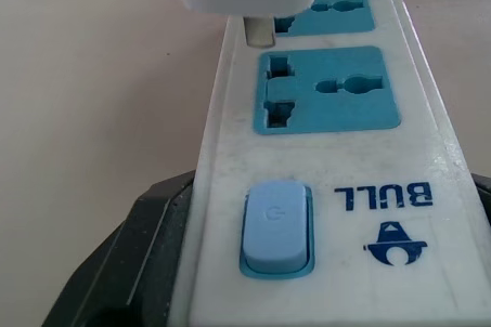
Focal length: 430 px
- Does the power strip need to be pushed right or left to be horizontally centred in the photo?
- left
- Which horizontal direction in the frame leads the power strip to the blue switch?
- left
